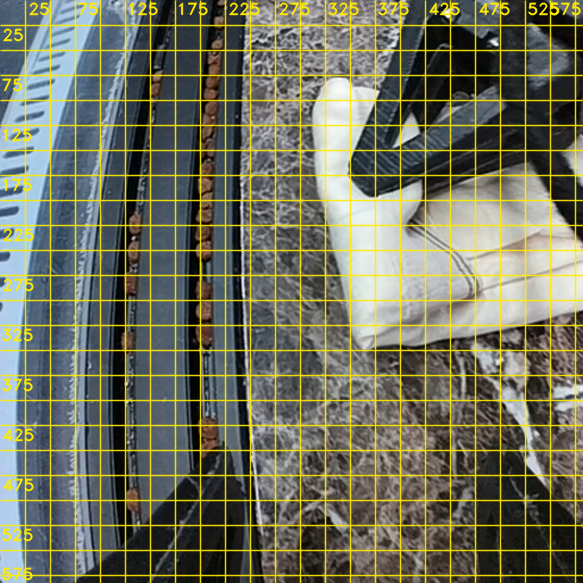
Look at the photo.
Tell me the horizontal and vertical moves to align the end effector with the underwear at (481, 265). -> right 43 mm, up 12 mm
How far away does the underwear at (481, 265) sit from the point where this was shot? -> 164 mm
